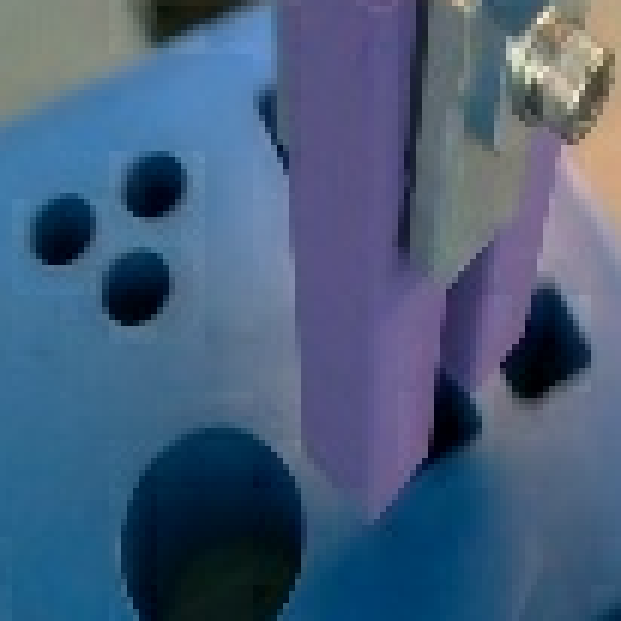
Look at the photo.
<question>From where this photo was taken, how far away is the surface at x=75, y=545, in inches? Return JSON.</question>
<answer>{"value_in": 8.6}</answer>
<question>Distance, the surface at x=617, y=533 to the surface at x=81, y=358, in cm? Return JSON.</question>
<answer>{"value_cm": 13.5}</answer>
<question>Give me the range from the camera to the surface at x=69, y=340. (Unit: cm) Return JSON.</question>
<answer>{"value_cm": 24.4}</answer>
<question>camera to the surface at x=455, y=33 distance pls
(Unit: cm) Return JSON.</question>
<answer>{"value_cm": 11.1}</answer>
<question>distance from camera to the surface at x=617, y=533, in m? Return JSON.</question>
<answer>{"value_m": 0.216}</answer>
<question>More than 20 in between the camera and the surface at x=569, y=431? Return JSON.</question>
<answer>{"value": false}</answer>
